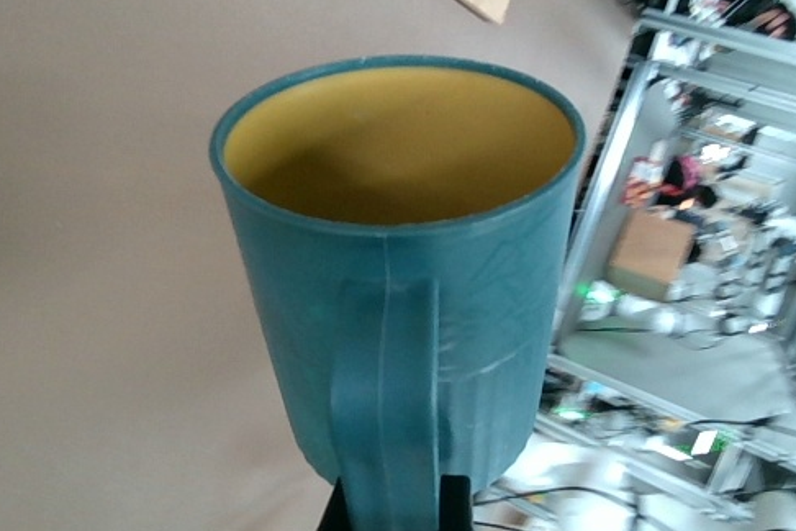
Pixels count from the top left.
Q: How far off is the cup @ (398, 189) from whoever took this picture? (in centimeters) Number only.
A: 17.5
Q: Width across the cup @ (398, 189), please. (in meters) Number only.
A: 0.066
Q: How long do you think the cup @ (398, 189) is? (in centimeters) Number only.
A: 10.9
